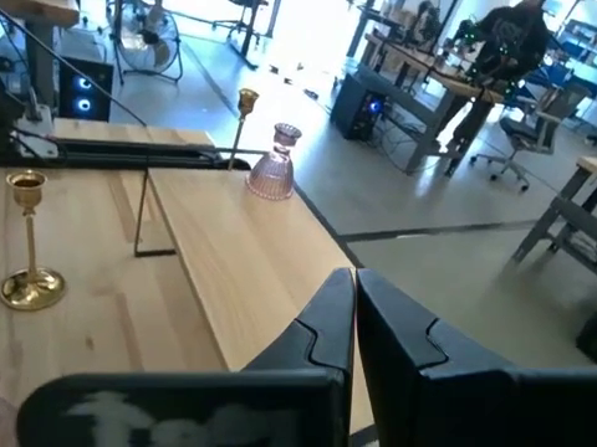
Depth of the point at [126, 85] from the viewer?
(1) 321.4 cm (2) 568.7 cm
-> (1)
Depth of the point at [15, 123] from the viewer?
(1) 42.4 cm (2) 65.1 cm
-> (2)
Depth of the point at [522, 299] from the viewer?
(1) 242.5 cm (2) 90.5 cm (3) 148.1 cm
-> (1)
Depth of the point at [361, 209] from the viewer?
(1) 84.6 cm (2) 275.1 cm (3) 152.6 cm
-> (2)
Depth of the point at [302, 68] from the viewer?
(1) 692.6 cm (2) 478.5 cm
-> (2)
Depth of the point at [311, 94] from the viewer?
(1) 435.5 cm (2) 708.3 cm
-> (1)
